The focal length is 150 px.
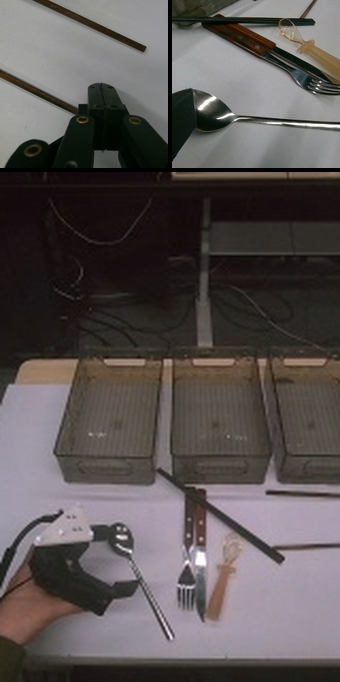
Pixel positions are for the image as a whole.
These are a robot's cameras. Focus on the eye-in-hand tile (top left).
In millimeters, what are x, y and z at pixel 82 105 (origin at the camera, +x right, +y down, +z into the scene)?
(-1, 12, 89)

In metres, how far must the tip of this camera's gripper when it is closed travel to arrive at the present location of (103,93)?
0.025

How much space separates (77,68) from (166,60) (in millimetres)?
76

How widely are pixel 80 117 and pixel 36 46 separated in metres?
0.090

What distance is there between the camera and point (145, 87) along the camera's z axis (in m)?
0.123

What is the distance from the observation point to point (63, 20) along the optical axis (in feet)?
0.478

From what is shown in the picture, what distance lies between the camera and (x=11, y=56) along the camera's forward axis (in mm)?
132

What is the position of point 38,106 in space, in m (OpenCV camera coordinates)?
(-0.036, 0.018, 0.120)

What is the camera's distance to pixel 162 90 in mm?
121

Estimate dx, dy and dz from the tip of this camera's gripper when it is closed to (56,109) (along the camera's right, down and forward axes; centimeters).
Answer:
(-3.1, 1.3, 0.7)

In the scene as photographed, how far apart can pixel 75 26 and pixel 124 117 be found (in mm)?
104

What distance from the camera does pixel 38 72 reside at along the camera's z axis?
0.417 ft

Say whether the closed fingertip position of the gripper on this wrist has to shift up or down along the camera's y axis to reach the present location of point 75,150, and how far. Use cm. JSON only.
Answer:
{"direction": "down", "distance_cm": 1.6}

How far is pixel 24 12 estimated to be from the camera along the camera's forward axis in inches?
5.85

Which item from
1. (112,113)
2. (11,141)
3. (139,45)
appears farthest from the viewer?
(139,45)

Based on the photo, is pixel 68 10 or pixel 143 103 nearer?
pixel 143 103

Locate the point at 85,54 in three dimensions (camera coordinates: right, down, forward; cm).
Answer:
(0.2, -2.6, 13.2)

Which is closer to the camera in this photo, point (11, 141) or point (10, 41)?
point (11, 141)

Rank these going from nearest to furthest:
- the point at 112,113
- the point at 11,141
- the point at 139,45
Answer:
1. the point at 112,113
2. the point at 11,141
3. the point at 139,45

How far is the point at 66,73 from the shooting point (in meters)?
0.127

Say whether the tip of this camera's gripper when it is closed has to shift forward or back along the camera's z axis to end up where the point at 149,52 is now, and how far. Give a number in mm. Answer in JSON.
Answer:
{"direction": "forward", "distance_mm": 19}

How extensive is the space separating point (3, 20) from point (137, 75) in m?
0.134

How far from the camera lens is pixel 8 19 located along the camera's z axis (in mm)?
145

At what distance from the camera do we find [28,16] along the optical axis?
0.147 metres

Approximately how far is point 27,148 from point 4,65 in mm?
97

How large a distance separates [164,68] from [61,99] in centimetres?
8.9

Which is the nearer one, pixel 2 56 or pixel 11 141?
pixel 11 141
